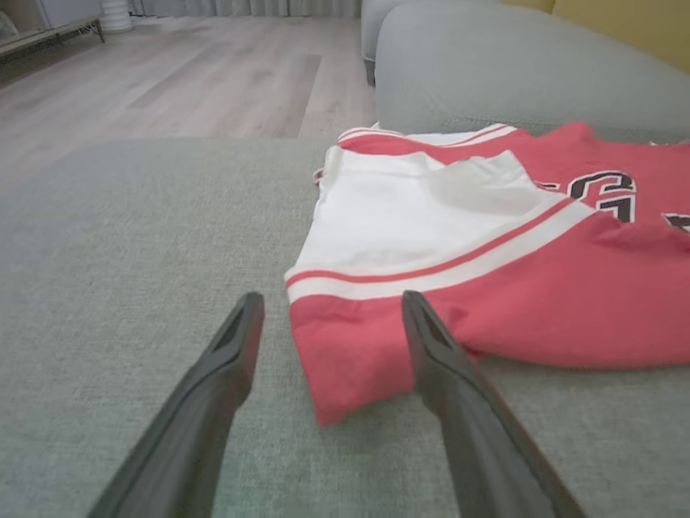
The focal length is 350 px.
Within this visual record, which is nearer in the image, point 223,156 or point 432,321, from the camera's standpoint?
point 432,321

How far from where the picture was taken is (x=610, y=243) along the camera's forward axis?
0.549ft

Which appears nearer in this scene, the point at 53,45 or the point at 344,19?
the point at 53,45

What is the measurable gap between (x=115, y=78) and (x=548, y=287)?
2.124m

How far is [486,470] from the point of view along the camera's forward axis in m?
0.061

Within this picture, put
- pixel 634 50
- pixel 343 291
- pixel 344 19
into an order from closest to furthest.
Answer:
pixel 343 291 → pixel 634 50 → pixel 344 19

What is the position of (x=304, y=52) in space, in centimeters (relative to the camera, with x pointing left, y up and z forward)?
(23.9, 121.0, 207.9)

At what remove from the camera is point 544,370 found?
0.450 feet

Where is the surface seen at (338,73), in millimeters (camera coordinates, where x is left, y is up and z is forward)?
(32, 915, 1766)

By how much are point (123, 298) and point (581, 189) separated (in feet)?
0.893

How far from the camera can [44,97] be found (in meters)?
1.450

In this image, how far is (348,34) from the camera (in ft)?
8.091

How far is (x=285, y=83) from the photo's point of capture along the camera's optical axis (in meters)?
1.625

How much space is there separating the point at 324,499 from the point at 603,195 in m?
0.234

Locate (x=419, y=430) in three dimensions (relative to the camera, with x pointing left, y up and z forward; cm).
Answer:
(-2.6, -5.9, 11.9)

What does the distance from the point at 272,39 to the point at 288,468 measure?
8.784 ft

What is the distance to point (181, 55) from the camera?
1.968 meters

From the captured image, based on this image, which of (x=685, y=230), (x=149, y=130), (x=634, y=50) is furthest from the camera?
(x=149, y=130)

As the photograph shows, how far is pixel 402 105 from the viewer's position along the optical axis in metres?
0.643

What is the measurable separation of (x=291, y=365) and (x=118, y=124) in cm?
146.1

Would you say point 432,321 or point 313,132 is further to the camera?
point 313,132

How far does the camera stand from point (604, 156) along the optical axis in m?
0.274

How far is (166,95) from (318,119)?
2.313ft
